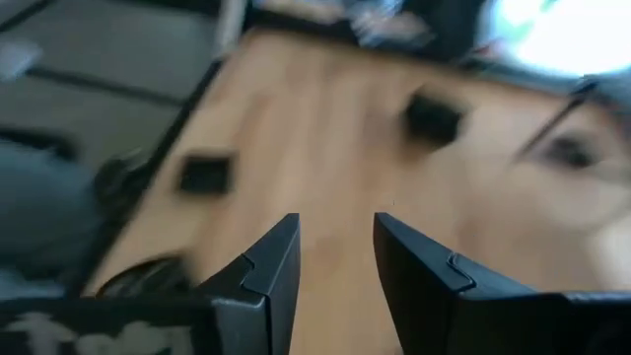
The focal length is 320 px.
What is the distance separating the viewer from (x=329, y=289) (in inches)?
12.70

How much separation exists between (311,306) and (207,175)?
0.190 metres

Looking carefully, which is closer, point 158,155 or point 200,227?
point 200,227

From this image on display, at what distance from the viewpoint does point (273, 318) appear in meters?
0.063

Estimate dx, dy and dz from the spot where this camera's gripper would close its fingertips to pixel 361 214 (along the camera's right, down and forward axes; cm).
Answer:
(4.6, 2.7, 27.6)

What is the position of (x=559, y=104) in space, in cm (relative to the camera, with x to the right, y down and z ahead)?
(47.3, -13.9, 61.2)

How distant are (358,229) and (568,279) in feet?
0.829

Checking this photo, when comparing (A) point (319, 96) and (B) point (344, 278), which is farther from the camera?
(A) point (319, 96)

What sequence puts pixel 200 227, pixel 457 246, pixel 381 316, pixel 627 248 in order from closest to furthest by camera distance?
pixel 381 316
pixel 200 227
pixel 457 246
pixel 627 248

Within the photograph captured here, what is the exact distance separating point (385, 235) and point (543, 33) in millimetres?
966

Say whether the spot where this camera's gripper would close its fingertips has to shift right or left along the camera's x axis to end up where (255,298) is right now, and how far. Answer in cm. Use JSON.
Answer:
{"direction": "left", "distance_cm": 2.1}

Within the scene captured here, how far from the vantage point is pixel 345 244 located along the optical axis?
0.357m

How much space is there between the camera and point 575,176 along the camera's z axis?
0.486m

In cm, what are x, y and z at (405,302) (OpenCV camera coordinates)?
(2.3, 3.2, 8.0)

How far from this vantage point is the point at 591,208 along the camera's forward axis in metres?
0.449

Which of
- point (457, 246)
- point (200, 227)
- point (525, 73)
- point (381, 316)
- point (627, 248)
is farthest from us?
point (525, 73)

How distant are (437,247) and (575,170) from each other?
0.565m

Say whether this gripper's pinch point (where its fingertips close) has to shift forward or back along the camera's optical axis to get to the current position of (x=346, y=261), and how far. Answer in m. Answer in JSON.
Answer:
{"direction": "forward", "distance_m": 0.236}

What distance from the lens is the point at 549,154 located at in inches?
20.13

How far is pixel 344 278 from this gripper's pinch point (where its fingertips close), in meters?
0.241

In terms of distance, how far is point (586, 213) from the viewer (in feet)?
1.445

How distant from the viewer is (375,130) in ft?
1.587

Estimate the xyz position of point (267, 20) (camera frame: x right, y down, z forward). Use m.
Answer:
(-0.091, -0.306, 0.628)

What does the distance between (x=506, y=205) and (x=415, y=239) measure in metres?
0.416

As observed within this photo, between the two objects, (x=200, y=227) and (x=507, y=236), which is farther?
(x=507, y=236)

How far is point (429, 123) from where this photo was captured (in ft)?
1.531

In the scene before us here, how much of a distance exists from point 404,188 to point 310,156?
5.18 inches
